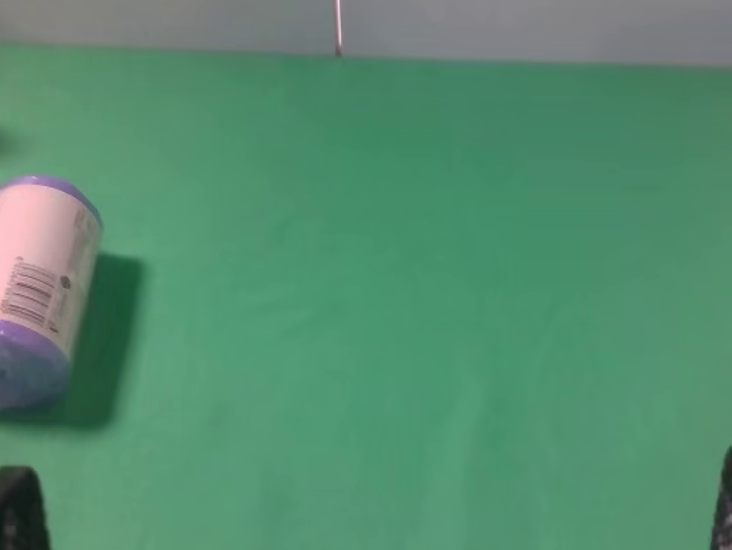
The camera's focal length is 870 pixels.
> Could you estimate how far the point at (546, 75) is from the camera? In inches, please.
about 25.8in
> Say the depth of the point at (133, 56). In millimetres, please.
about 661mm
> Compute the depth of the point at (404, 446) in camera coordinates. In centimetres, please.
about 42.7cm
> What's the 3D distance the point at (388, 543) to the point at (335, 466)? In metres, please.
about 0.046m
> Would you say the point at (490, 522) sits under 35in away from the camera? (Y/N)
Y
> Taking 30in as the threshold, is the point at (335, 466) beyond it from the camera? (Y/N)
N
